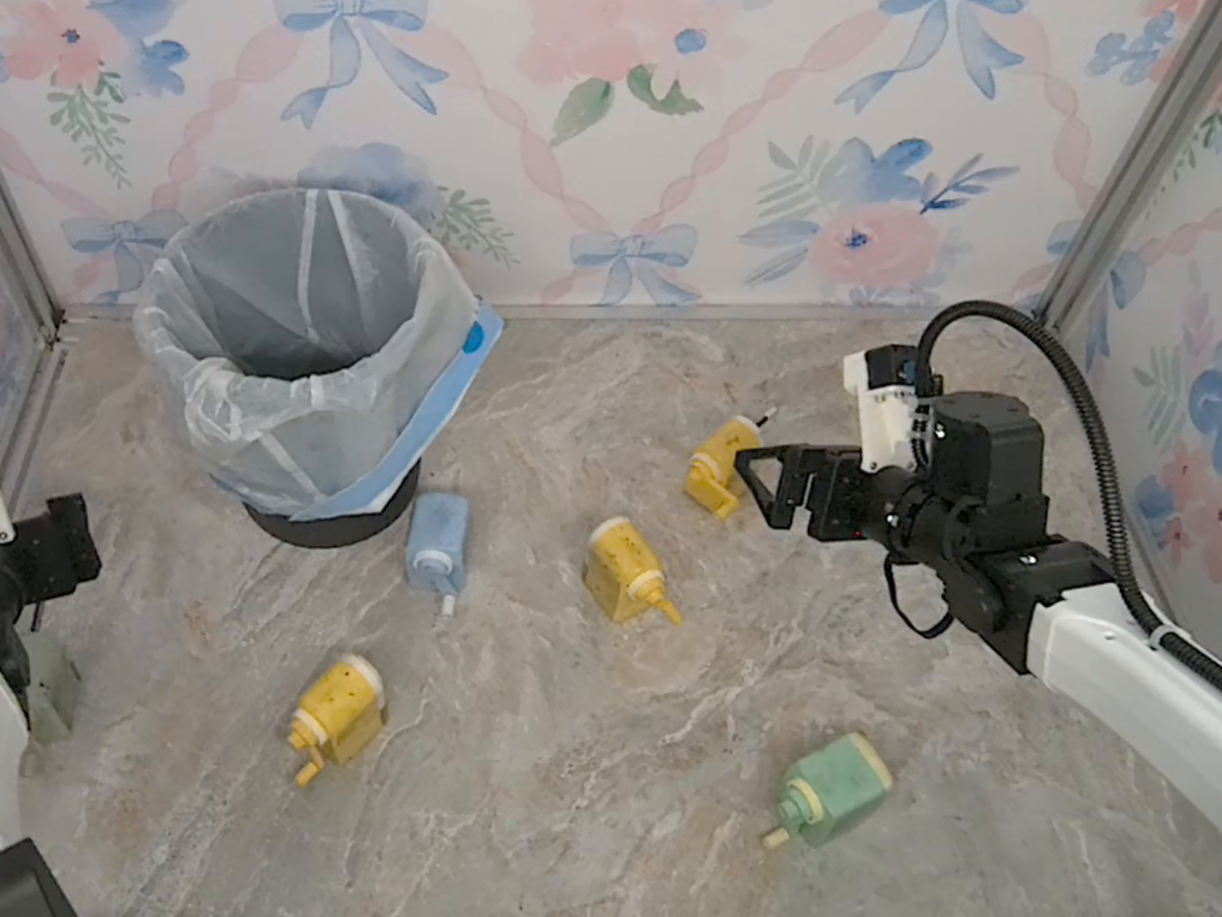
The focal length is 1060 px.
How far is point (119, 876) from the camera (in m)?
0.839
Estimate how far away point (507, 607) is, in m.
0.993
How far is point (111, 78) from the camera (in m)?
1.032
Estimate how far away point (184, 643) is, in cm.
96.9
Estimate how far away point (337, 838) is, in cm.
86.1
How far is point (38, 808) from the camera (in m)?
0.875
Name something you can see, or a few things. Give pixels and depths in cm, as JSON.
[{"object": "yellow pencil sharpener", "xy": [340, 718], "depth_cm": 84.8}, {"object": "blue pencil sharpener", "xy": [440, 525], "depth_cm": 95.9}, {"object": "clear trash bag blue band", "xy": [328, 338], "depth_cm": 103.1}, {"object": "black trash bin", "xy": [311, 535], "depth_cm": 103.4}, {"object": "yellow pencil sharpener", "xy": [623, 572], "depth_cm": 93.2}]
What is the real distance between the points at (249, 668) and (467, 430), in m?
0.336
